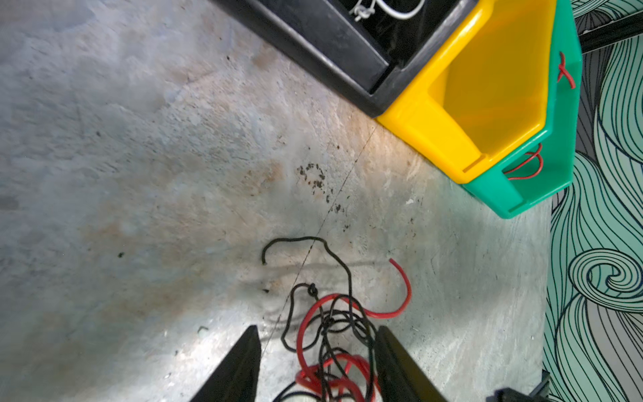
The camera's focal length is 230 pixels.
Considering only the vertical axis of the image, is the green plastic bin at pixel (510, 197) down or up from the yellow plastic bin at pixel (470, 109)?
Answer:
down
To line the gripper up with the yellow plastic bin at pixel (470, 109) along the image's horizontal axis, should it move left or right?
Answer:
right
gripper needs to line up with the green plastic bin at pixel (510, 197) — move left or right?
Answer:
right
